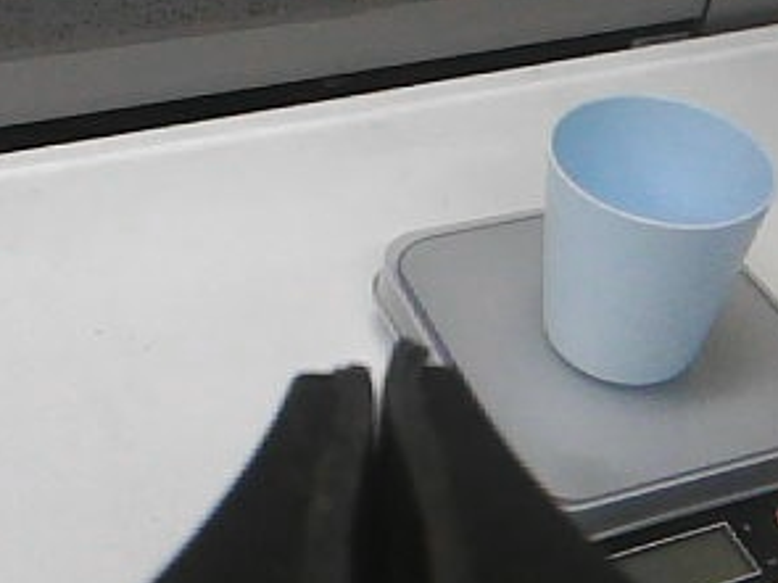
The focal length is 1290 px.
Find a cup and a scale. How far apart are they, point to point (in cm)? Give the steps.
Cup: pixel (663, 185), depth ≈ 46.0 cm
Scale: pixel (737, 489), depth ≈ 44.2 cm
Difference in the image plane ≈ 10.5 cm
Depth difference = 46.0 - 44.2 = 1.8 cm
Distance = sqrt(difference in the image plane^2 + depth difference^2) = sqrt(10.5^2 + 1.8^2) = 10.7 cm
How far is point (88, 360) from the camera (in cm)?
50.3
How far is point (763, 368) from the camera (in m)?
0.473
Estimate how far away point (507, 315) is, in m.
0.487
